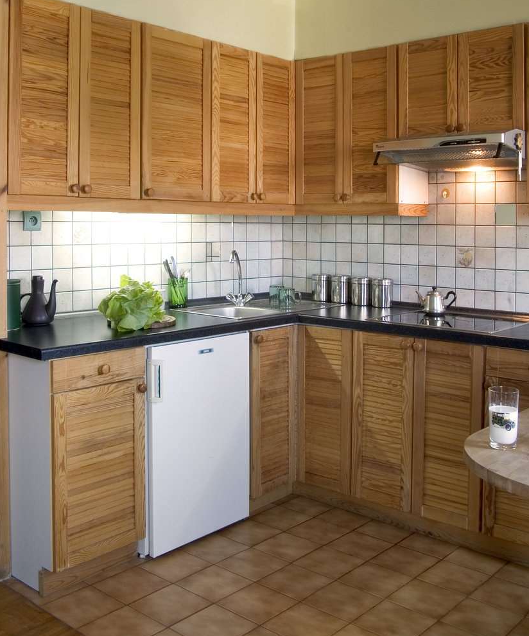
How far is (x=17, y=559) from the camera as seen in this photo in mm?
3025

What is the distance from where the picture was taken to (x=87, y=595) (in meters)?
2.88

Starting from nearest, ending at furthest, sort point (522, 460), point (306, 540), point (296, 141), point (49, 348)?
1. point (522, 460)
2. point (49, 348)
3. point (306, 540)
4. point (296, 141)

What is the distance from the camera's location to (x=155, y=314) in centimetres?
325

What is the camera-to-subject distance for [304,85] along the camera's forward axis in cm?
405

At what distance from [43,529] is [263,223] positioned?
7.22ft

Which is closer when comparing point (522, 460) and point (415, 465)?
point (522, 460)

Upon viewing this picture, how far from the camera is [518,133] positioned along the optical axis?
3235 mm

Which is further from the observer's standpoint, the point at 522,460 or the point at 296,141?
the point at 296,141

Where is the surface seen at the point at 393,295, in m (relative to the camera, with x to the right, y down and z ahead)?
(0.68, -0.12, 4.10)

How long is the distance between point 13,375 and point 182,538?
99cm

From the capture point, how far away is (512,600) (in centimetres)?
284

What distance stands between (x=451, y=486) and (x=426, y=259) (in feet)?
3.91

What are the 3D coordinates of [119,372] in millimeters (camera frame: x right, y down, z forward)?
(-563, 210, 2993)

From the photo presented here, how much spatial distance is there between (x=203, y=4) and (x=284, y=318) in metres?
1.51

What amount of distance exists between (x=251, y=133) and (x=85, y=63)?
3.32ft

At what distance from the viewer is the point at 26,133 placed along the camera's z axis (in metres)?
2.95

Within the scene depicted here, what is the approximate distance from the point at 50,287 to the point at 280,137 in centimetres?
145

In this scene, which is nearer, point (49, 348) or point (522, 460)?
point (522, 460)

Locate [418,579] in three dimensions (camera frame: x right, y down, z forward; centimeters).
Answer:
(60, 102, 301)

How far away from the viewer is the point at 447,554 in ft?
10.7

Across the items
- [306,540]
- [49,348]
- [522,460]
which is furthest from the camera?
[306,540]

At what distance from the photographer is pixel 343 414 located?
3674 millimetres
